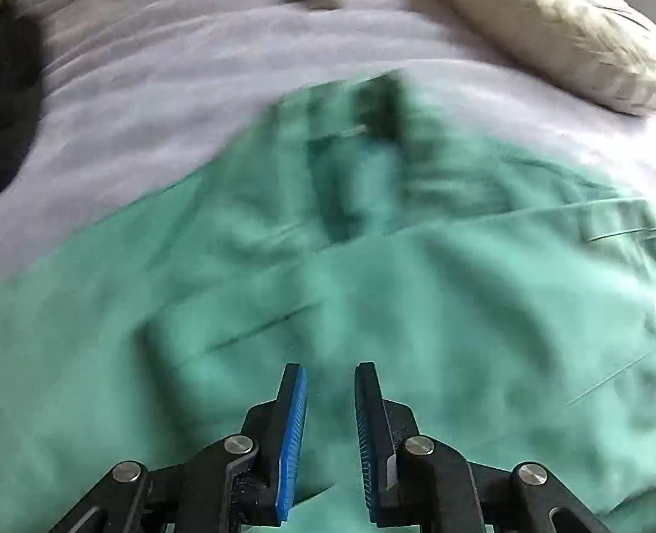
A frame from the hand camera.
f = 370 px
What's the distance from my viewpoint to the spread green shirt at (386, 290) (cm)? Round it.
17
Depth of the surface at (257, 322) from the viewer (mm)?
159
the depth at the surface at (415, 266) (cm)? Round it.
17
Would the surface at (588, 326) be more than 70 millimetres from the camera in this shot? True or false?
true
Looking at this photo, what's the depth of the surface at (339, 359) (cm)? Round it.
15
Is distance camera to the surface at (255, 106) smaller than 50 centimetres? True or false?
true
